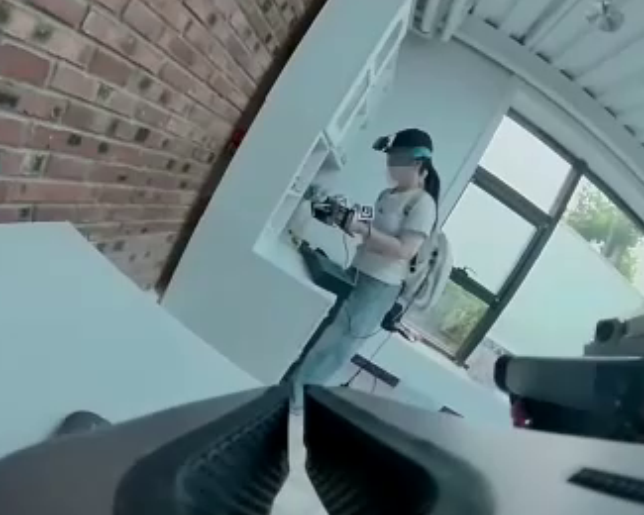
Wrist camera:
Estimate the camera's range to the point at (322, 258). No need to be exact.
=> Around 1.31 meters
Camera distance of the point at (395, 210)? No need to be exact.
=> Around 1.32 meters
Compute the depth of the point at (274, 111) in camera coordinates. No need to be exact.
=> Around 1.00 meters
Distance between the point at (322, 258) and the point at (167, 20) please
No need to be exact.
=> Around 1.03 meters
What's the distance from my viewpoint to the point at (133, 210)? No need to be exact.
=> Around 0.80 meters
Please estimate how far the point at (274, 111) lies from the point at (133, 210). No need to be exact.
=> Around 0.60 meters
What's the 3D distance the point at (66, 248) to the point at (395, 210)? No need to be exact.
=> Around 1.21 meters
Range to the point at (66, 248)? No need to be exact.
=> Around 0.47 meters
